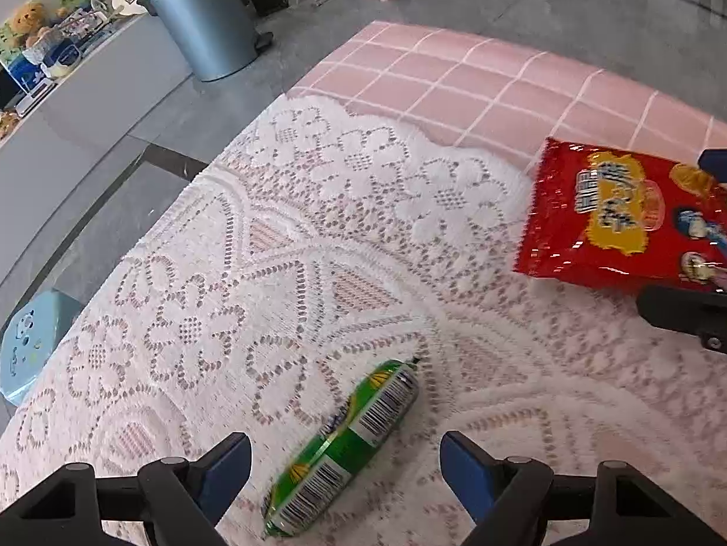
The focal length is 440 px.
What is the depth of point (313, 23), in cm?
118.7
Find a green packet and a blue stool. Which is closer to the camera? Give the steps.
Green packet: pixel (358, 430), depth ≈ 16.2 cm
Blue stool: pixel (34, 332), depth ≈ 68.7 cm
Comparison: 16.2 < 68.7
Closer to the camera: green packet
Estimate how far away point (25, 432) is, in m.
0.243
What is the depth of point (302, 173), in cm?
26.0
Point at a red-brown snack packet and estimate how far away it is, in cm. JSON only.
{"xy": [625, 220], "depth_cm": 16.1}
